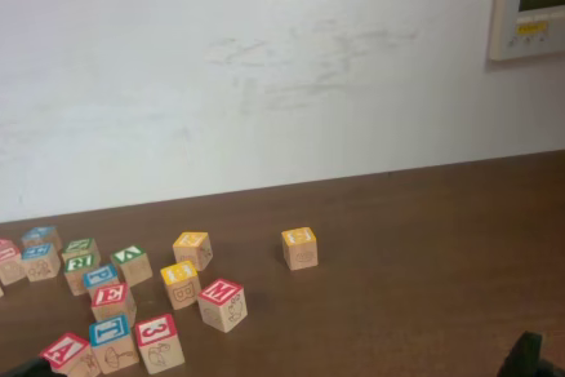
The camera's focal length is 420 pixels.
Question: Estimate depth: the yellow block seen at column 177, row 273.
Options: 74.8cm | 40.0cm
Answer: 40.0cm

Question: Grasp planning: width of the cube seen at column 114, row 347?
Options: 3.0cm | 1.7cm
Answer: 3.0cm

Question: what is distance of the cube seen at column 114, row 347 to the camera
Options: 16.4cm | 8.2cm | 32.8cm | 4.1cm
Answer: 32.8cm

